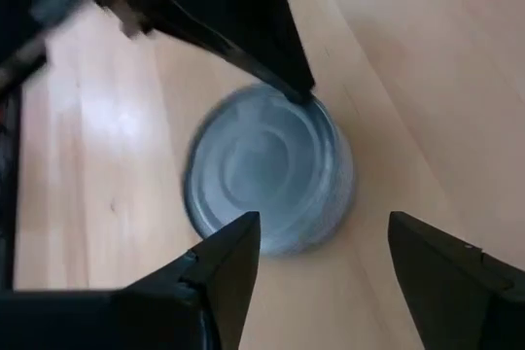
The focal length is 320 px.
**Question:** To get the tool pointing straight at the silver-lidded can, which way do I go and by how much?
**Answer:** Left: 0.024 meters / up: 0.006 meters.

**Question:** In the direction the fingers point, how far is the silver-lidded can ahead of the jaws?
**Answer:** About 0.048 meters.

